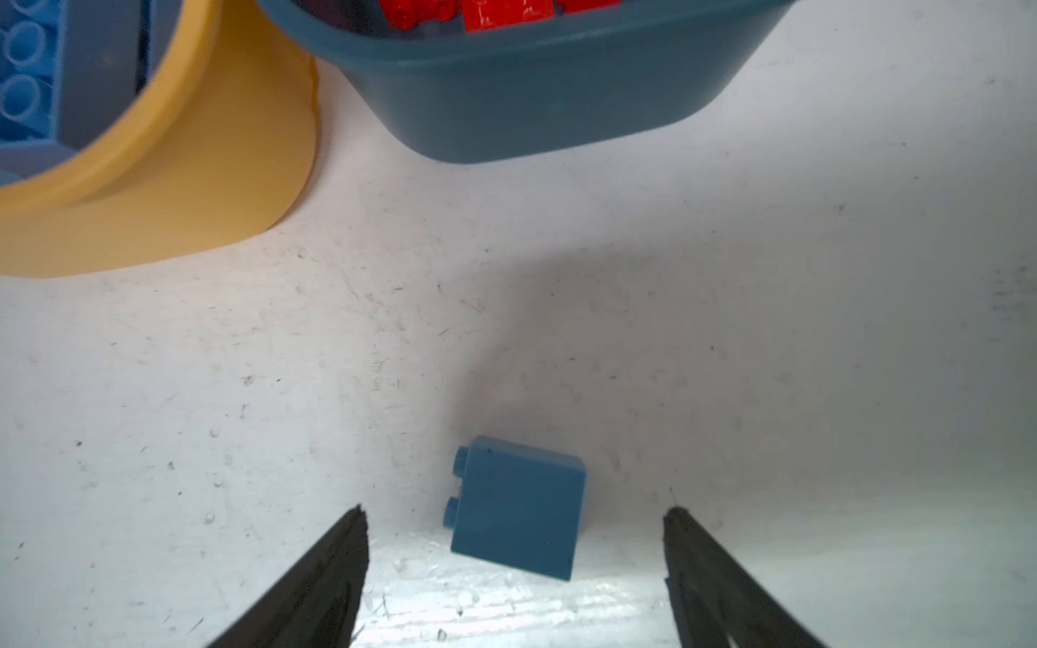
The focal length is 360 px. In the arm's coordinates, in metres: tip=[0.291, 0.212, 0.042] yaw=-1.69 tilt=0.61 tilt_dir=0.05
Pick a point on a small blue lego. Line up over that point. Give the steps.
Small blue lego: pixel (513, 518)
Going straight down, the gripper lands at: (520, 498)
Error right in the image ~ -0.002 m
Error up in the image ~ -0.006 m
Image right, in the arm's axes = (cos(yaw), sin(yaw)) = (cos(-1.69), sin(-1.69)) = (-0.119, -0.993)
Image up, in the arm's axes = (-sin(yaw), cos(yaw)) = (0.993, -0.119)
Move = error right * image right + error up * image up = -0.002 * (-0.119, -0.993) + (-0.006) * (0.993, -0.119) = (-0.006, 0.003) m
Goal = tip + move = (0.291, 0.212) + (-0.006, 0.003) = (0.285, 0.215) m
Distance to move = sqrt((-0.006)**2 + 0.003**2) = 0.007 m
Lined up before moving (within 0.02 m)? 0.007 < 0.02, so yes
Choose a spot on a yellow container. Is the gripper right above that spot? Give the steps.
Yellow container: pixel (192, 174)
Going straight down, the gripper lands at: (520, 498)
Error right in the image ~ -0.082 m
Error up in the image ~ 0.086 m
Image right, in the arm's axes = (cos(yaw), sin(yaw)) = (cos(-1.69), sin(-1.69)) = (-0.119, -0.993)
Image up, in the arm's axes = (-sin(yaw), cos(yaw)) = (0.993, -0.119)
Move = error right * image right + error up * image up = -0.082 * (-0.119, -0.993) + 0.086 * (0.993, -0.119) = (0.095, 0.071) m
Goal = tip + move = (0.291, 0.212) + (0.095, 0.071) = (0.386, 0.283) m
Distance to move = sqrt(0.095**2 + 0.071**2) = 0.119 m
Lined up (within 0.02 m)? 0.119 >= 0.02, so no
